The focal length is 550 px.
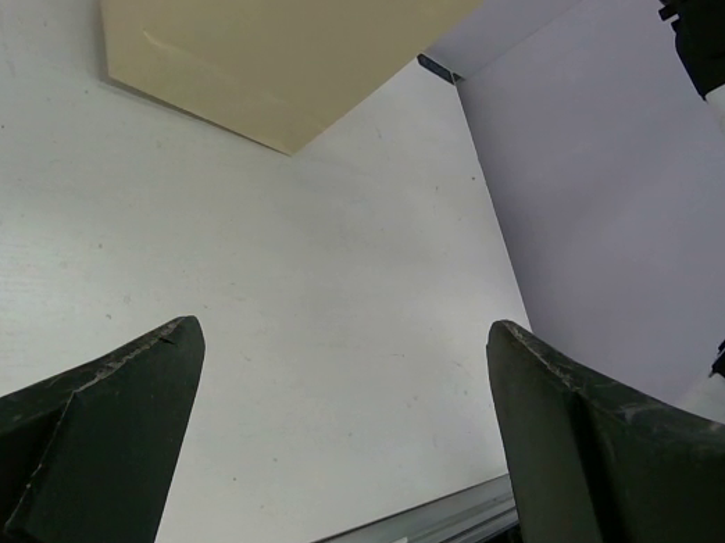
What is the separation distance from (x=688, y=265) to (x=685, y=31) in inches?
17.87

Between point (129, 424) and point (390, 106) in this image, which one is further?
point (390, 106)

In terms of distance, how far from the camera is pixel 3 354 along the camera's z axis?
1.109 feet

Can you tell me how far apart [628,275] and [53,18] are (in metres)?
0.79

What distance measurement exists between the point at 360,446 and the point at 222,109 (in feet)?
1.13

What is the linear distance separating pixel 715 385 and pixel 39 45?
61.4 cm

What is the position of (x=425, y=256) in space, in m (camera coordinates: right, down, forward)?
(0.083, -0.020, 0.720)

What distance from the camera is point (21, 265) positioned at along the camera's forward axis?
0.36 meters

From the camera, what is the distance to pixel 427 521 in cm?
55.4

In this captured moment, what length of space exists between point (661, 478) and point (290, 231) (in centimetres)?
51.5

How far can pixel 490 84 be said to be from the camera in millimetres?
1015

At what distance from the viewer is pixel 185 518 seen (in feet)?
1.25

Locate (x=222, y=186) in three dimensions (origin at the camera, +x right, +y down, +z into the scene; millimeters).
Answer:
(-132, -80, 516)

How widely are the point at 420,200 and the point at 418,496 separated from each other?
0.39m

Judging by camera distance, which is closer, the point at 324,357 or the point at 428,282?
the point at 324,357

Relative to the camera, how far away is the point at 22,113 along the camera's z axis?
0.40 m

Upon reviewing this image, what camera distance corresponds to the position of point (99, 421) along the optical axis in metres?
0.09

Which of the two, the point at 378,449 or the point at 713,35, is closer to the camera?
the point at 713,35

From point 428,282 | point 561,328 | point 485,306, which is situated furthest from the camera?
point 561,328

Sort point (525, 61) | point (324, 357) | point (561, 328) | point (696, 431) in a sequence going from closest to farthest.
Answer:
point (696, 431) → point (324, 357) → point (561, 328) → point (525, 61)

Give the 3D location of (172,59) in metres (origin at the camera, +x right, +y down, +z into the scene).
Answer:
(-0.154, -0.173, 0.440)

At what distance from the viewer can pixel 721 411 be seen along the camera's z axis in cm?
44.4

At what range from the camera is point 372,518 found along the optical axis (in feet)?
1.64
